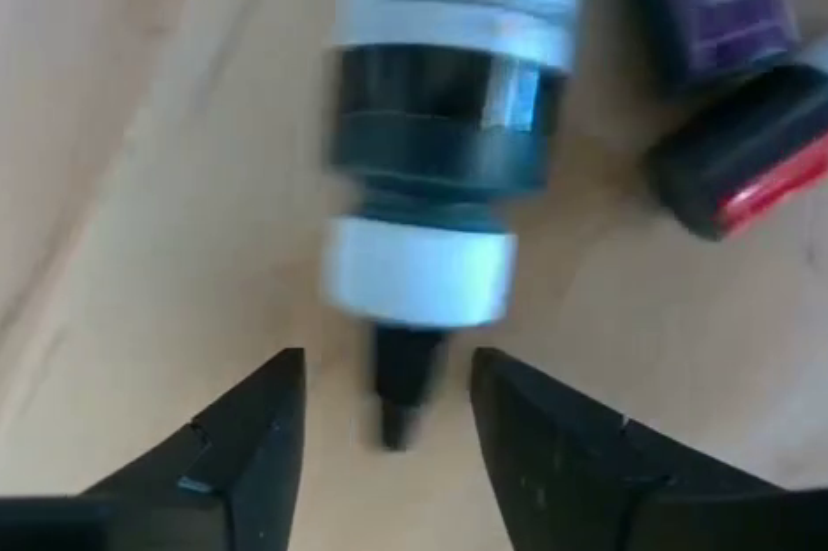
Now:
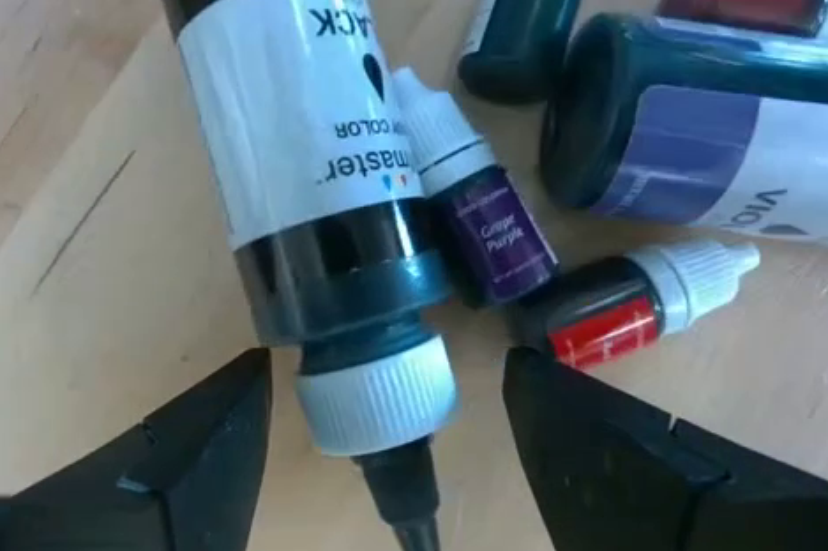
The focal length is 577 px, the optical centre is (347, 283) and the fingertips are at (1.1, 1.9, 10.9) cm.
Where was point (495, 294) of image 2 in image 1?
[696, 58]
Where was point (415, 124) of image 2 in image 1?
out of view
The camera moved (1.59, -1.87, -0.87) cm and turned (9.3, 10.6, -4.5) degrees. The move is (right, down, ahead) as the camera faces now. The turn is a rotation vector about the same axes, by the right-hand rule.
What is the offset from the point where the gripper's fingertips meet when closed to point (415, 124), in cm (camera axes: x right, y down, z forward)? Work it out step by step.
Match in image 1: out of view, so can't triangulate
Estimated depth ≈ 10.3 cm
Right of the camera = (x - centre x) × depth / focal length = (415 - 347) × 10.3 / 577 = 1.2 cm
Down from the camera = (y - centre y) × depth / focal length = (124 - 283) × 10.3 / 577 = -2.8 cm
Offset = (right, down, depth) - fingertips = (1.2, -2.8, 10.3) - (1.1, 1.9, 10.9) = (0.1, -4.7, -0.6) cm
If I closed now, would that point be between the fingertips? no
